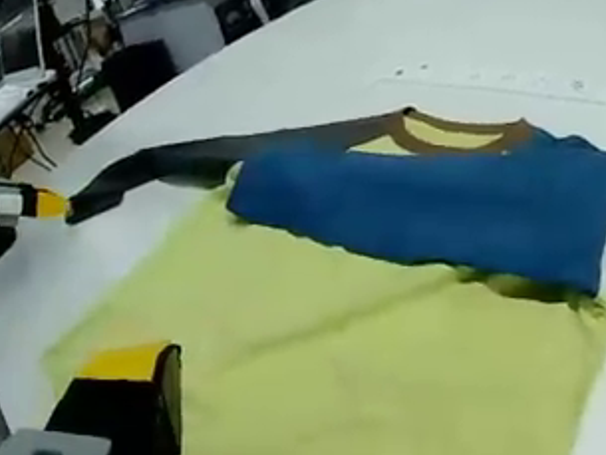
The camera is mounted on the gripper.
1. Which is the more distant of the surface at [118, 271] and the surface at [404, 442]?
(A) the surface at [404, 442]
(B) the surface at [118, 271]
B
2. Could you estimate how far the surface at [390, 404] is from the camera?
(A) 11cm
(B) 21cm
B
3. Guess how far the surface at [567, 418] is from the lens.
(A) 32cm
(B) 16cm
B
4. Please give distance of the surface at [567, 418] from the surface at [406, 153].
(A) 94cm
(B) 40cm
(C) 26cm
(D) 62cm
C
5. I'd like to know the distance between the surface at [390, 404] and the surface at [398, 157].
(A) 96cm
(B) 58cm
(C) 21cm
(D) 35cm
C
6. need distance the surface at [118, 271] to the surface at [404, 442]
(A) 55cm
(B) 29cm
B
